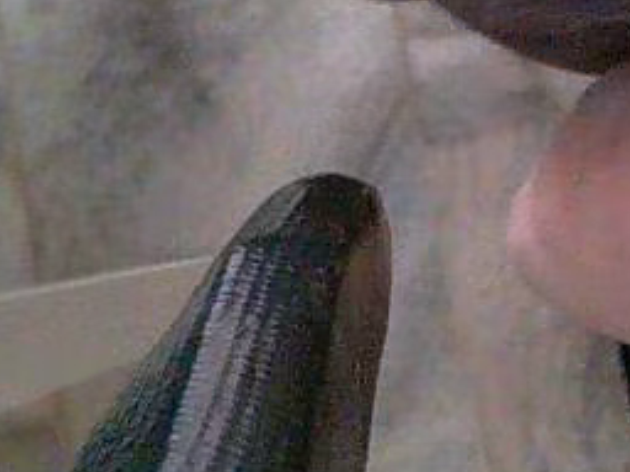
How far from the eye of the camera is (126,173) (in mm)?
749

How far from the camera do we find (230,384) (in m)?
0.065

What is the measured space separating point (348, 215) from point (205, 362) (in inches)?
1.23

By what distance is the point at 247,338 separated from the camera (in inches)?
2.68

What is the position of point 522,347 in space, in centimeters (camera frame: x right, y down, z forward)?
(14.1, 7.5, 66.1)

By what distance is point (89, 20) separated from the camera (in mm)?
755

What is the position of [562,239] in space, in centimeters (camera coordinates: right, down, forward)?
(8.8, 0.1, 34.4)

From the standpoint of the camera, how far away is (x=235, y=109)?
722 mm

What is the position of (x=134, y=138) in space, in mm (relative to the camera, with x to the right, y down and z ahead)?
(-128, -72, 747)

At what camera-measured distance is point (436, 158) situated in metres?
0.677

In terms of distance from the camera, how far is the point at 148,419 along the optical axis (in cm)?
6.6

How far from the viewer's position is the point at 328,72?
69.9 centimetres

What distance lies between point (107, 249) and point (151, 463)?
70.7 cm

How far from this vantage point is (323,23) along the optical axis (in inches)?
27.53
